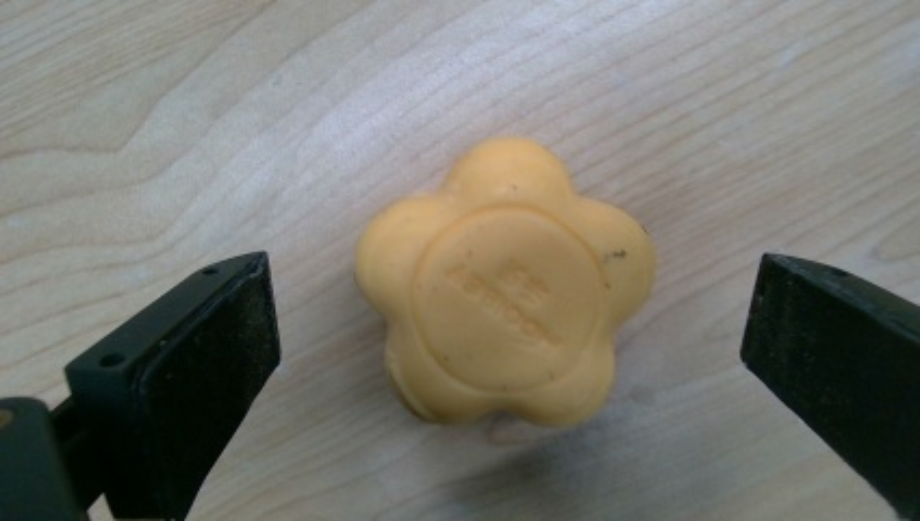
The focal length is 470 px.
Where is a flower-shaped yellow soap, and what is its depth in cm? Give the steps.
Position in the image: (506, 265)
Endpoints: (391, 379), (628, 215)
Apparent span = sqrt((628 - 391)^2 + (379 - 215)^2) = 288 px
Actual span ≈ 6.0 cm
Depth = focal length * actual span / apparent span = 470 * 6.0 / 288 = 9.8 cm
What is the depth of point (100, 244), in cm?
12.7
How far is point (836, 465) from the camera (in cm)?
13.2
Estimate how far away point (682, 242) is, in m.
0.12
